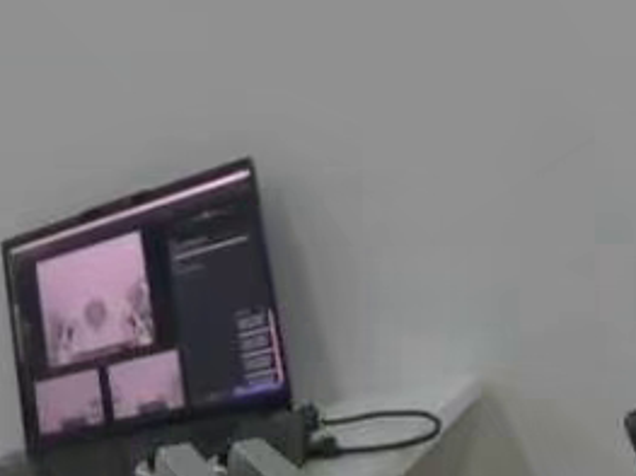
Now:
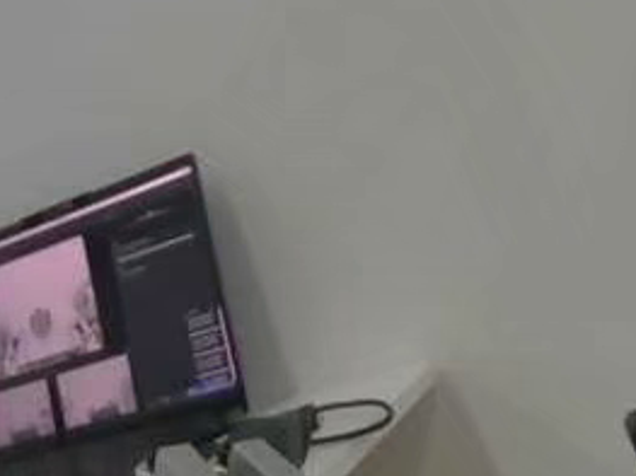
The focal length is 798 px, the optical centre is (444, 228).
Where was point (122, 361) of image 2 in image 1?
[172, 356]
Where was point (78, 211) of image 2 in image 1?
[136, 208]
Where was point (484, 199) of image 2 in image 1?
[539, 214]
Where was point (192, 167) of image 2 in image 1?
[249, 171]
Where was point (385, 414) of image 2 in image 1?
[432, 425]
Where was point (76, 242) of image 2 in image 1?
[133, 238]
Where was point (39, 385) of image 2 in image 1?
[91, 375]
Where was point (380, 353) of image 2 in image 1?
[426, 364]
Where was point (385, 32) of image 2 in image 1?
[447, 44]
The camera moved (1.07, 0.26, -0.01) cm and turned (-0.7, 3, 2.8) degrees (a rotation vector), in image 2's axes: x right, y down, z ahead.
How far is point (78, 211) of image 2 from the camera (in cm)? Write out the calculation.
Same point in image 1: (136, 208)
Lens distortion: small
Without the rotation = (136, 208) rotated by (0.7, -3, -2.8) degrees = (86, 214)
Shift in x = 86 - 78 = 8 px, too small to triangulate
Depth by eye ≈ 84.5 cm
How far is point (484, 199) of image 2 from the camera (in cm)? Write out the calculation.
Same point in image 1: (539, 214)
Lens distortion: small
Without the rotation = (539, 214) rotated by (0.7, -3, -2.8) degrees = (496, 201)
Shift in x = 496 - 484 = 12 px
Pixels from centre = 496 - 444 = 52 px
Depth = (focal length · move right - pixels from centre · move ahead) / shift = (798 · 1.07 - 52 · (-0.01)) / 12 = (853.86 - (-0.52)) / 12 = 854.38 / 12 = 71.2 cm
